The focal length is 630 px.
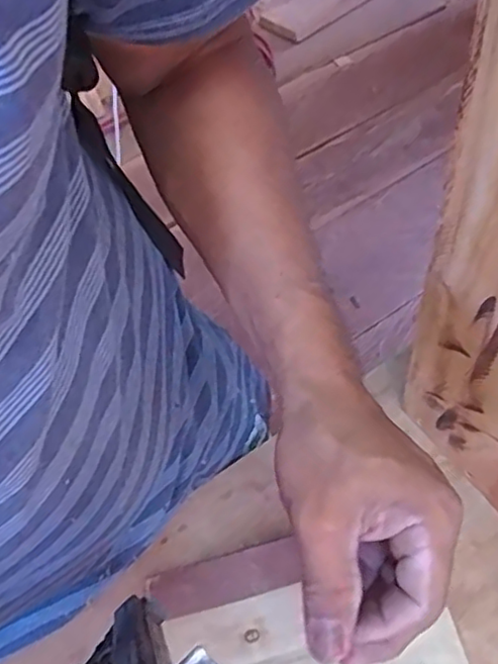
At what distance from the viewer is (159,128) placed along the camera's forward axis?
35.9 centimetres

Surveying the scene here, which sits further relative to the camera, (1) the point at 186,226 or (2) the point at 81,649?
(2) the point at 81,649

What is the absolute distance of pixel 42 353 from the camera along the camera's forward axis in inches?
10.05

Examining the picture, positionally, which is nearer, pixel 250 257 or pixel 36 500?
pixel 36 500

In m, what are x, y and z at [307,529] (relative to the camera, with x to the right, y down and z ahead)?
(0.026, 0.085, 0.269)

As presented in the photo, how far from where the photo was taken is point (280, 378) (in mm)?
308

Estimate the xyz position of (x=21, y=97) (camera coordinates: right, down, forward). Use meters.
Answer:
(-0.064, -0.066, 0.188)

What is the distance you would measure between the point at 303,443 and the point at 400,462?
4.5 centimetres

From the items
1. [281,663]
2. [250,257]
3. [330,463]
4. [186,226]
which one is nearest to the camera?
[330,463]

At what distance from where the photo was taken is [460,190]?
0.317 m

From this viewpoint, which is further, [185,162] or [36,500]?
[185,162]

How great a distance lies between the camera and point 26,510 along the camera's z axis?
0.895 ft

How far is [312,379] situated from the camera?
300 mm

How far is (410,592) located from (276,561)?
216 mm

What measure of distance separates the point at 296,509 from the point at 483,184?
7.00 inches

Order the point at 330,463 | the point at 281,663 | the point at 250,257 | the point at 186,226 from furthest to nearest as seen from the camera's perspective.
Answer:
the point at 281,663 > the point at 186,226 > the point at 250,257 > the point at 330,463

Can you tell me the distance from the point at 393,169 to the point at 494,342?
1.469 meters

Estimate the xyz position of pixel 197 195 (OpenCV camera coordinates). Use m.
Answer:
(-0.027, -0.073, 0.347)

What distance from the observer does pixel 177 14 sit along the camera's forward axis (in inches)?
10.91

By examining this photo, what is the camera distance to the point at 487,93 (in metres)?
0.270

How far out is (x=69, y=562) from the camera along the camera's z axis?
33.6cm

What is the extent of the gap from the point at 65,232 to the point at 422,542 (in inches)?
7.76

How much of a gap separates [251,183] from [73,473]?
0.548 feet
